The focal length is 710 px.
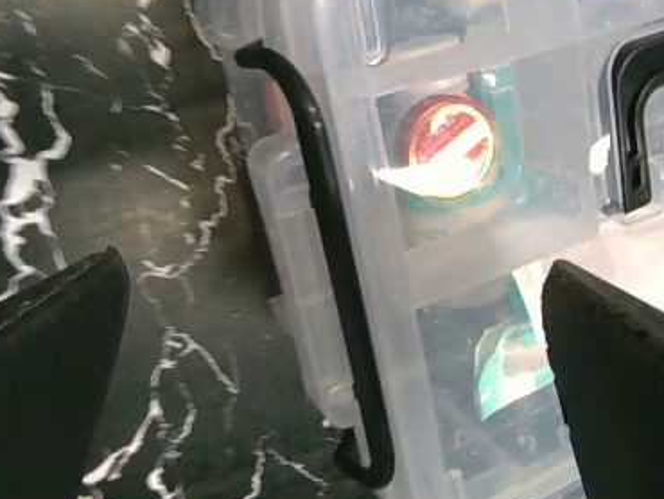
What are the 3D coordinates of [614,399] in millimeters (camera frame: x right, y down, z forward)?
(44, 23, 111)

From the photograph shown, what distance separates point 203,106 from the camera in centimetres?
25.5

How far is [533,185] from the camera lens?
0.159 m

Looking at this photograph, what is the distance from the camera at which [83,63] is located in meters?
0.235

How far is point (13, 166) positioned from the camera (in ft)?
0.780

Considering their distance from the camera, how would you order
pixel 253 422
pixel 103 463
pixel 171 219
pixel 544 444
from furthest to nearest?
pixel 253 422, pixel 103 463, pixel 171 219, pixel 544 444

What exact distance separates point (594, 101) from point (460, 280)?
0.051 m

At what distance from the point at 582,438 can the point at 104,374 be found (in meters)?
0.090

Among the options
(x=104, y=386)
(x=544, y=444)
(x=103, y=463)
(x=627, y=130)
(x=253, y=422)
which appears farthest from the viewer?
(x=253, y=422)

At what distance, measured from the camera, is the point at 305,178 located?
0.140 metres

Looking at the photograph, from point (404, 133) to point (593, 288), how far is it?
0.048 metres

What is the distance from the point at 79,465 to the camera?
13.0 centimetres

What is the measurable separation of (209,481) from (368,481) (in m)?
0.146

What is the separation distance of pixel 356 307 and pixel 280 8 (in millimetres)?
63

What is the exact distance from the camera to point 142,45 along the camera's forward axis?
24.0cm

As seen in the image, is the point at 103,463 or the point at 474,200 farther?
the point at 103,463

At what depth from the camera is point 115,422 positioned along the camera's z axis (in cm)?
28.0

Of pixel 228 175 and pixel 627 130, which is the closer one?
pixel 627 130

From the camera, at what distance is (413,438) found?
0.558 ft

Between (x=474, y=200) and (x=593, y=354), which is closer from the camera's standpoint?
(x=593, y=354)

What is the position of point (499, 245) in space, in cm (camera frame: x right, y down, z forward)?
(3.9, -0.1, 16.3)

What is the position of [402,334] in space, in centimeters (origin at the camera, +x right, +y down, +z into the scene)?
(1.6, 1.9, 16.2)

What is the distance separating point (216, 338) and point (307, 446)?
0.070m
